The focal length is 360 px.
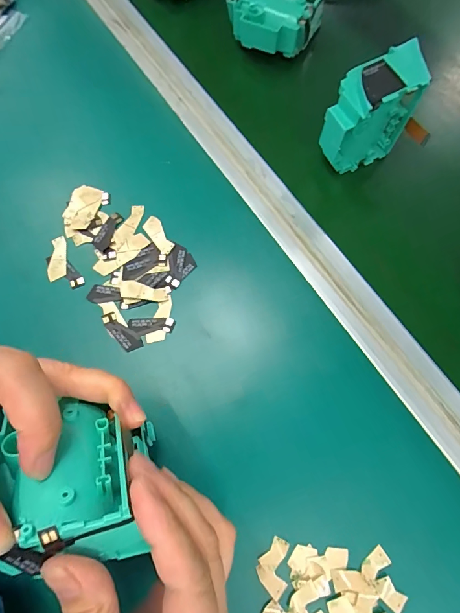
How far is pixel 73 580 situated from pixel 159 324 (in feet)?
0.537

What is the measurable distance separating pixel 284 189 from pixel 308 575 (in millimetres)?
278

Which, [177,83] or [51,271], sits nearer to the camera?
[51,271]

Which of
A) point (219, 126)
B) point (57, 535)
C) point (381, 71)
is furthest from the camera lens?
point (219, 126)

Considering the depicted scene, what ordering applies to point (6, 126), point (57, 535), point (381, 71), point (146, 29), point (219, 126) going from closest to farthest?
point (57, 535)
point (381, 71)
point (219, 126)
point (146, 29)
point (6, 126)

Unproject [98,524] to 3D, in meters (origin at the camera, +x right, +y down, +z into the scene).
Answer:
(-0.051, 0.085, 0.142)

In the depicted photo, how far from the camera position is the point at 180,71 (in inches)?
13.66

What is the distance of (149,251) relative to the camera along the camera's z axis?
29.2cm

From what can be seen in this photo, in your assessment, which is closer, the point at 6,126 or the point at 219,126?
the point at 219,126

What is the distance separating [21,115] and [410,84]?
42.7cm

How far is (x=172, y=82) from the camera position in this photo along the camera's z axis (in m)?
0.349

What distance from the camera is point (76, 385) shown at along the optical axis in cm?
18.2

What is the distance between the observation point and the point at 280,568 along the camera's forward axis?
0.225 meters

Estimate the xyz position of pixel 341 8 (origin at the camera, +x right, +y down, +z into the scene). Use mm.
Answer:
(114, -306, 374)

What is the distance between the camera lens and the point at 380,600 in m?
0.217

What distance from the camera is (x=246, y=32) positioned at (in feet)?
1.092

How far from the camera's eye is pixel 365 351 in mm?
266

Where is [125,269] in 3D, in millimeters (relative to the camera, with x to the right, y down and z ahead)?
(-82, -29, 286)

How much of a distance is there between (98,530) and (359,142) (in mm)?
302

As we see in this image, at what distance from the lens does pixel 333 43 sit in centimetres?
38.3

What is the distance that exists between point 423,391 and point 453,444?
38 mm

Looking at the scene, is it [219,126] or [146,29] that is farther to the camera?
[146,29]

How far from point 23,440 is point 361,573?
0.212 metres
